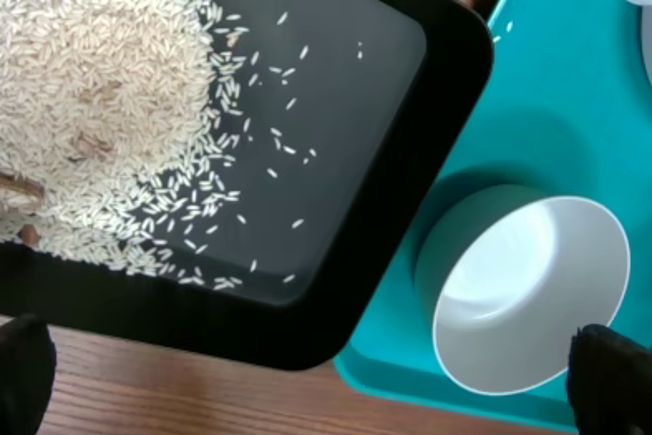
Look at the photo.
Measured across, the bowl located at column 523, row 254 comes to 0.118m.
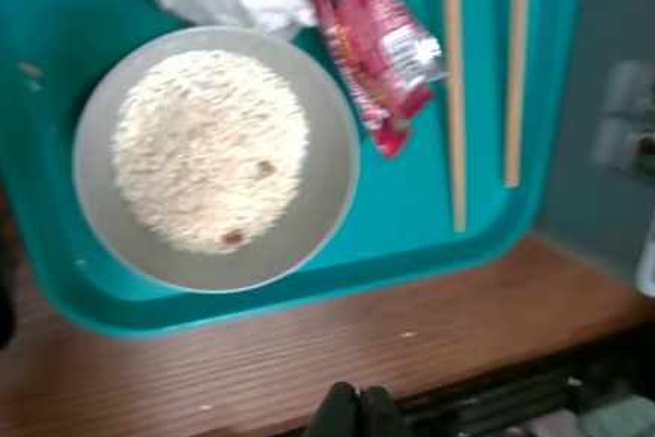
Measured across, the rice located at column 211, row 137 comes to 0.087m.
